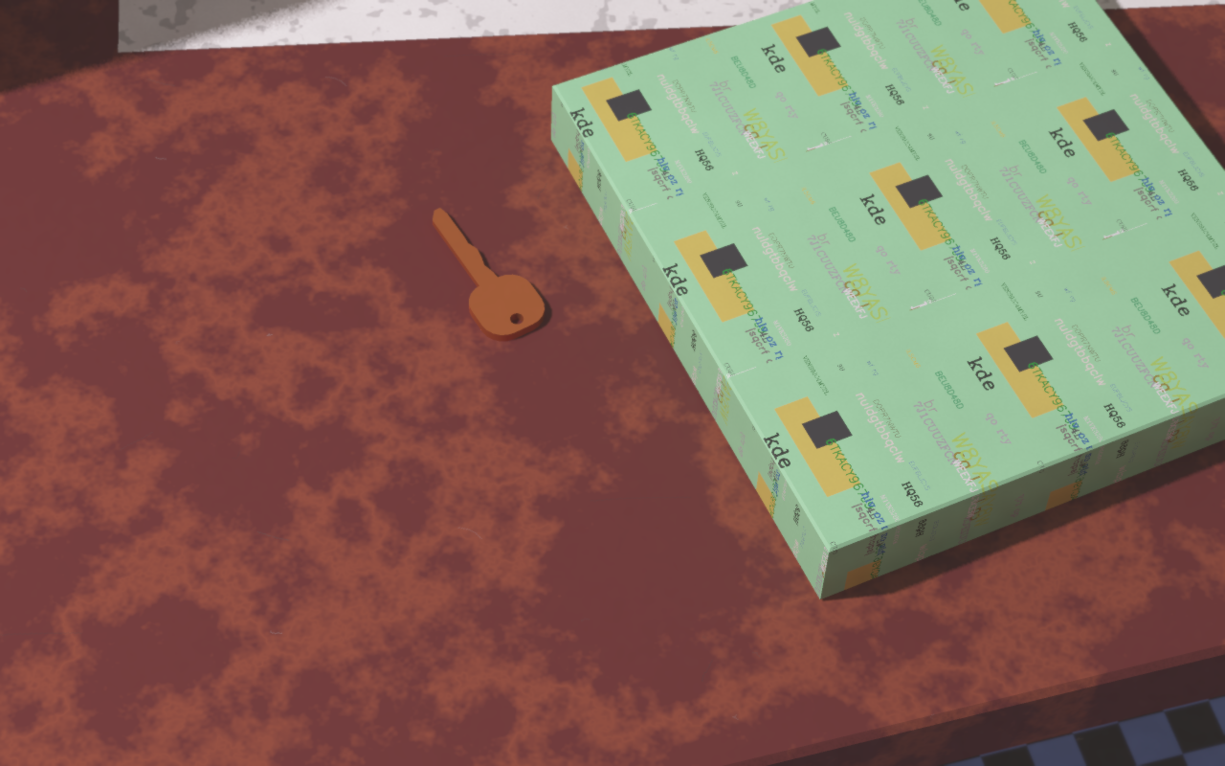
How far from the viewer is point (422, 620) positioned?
2.398ft

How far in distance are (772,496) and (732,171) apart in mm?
104

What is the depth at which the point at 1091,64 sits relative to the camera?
2.688ft

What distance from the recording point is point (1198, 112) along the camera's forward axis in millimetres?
845

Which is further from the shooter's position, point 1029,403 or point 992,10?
point 992,10

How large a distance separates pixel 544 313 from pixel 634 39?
0.370 feet

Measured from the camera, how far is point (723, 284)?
76.7 centimetres

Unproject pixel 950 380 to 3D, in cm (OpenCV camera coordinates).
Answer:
(9.4, -0.1, 75.0)

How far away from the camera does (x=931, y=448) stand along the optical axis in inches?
29.01

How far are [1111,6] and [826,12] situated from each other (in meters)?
0.104

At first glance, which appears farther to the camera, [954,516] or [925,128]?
[925,128]

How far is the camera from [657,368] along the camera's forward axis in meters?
0.782

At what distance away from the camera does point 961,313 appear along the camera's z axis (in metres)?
0.763

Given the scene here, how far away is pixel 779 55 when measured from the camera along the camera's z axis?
817 mm

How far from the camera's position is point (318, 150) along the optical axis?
0.824 meters

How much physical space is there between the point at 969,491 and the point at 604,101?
16.8 cm

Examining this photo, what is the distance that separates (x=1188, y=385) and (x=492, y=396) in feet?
0.641

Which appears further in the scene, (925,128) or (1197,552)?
(925,128)

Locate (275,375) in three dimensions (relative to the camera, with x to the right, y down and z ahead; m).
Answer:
(-0.097, -0.002, 0.776)

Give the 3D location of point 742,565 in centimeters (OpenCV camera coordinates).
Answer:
(3.6, 5.0, 74.4)

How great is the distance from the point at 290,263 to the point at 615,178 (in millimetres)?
100
